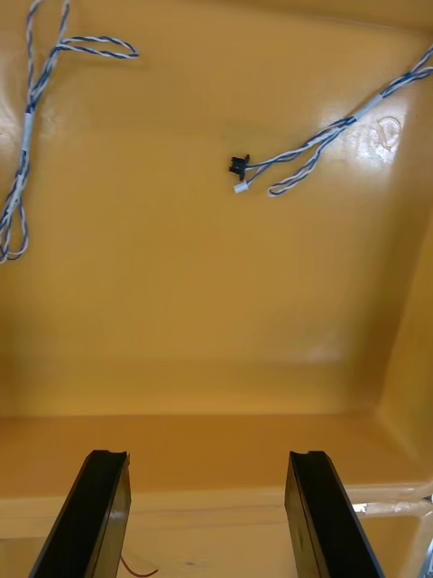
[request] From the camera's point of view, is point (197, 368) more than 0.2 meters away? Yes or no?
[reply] yes
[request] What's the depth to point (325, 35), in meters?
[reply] 0.201
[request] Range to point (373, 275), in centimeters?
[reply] 25.5
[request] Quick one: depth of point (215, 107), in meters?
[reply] 0.206
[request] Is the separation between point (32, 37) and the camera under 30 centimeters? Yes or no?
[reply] yes
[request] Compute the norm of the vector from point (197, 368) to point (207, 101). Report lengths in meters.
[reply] 0.175
